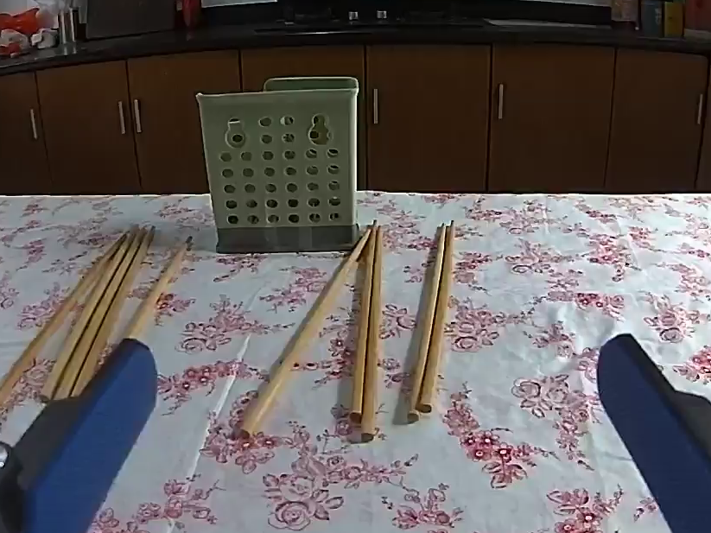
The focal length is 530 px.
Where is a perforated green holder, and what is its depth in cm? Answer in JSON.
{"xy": [283, 145], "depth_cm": 42.9}
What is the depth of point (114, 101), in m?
1.547
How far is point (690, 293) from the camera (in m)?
0.375
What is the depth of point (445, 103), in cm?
158.2
